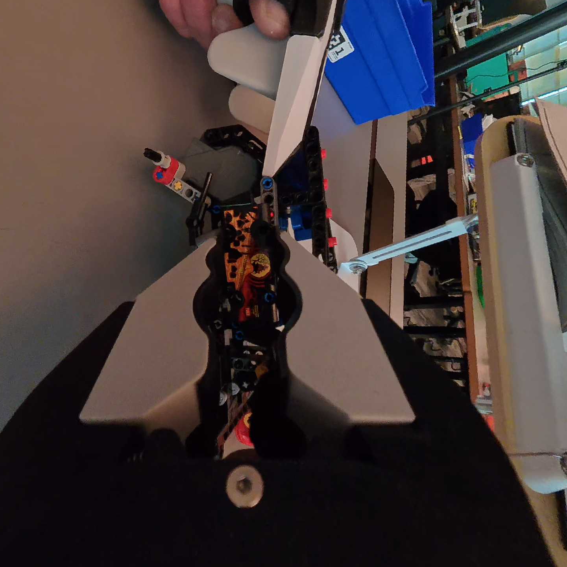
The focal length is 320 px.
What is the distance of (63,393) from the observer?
63 mm

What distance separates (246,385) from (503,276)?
0.605 feet

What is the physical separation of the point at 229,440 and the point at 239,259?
0.476 ft

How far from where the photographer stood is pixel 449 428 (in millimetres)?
67

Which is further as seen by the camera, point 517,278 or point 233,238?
point 517,278

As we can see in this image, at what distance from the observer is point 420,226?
2.021 metres

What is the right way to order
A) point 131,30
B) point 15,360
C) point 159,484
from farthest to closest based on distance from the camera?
point 131,30 > point 15,360 > point 159,484

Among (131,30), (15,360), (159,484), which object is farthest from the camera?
(131,30)

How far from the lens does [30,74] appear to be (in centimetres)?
13.7

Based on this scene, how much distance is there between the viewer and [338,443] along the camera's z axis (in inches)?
2.44

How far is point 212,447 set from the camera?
157mm

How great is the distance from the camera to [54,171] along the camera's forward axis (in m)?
0.145

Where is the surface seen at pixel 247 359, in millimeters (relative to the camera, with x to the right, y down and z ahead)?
(-19, 36, 154)

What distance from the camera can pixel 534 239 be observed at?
0.217 m

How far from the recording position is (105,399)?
6.3 centimetres

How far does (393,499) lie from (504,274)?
21.9cm

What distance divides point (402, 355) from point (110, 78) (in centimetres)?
21.1

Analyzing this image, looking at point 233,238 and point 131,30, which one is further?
point 131,30

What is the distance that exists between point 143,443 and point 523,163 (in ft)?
0.962

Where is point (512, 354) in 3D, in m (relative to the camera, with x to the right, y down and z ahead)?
(0.133, 0.041, 0.208)

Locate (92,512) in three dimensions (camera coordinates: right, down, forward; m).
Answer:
(-0.028, 0.033, 0.045)

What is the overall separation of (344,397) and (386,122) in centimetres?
66.1
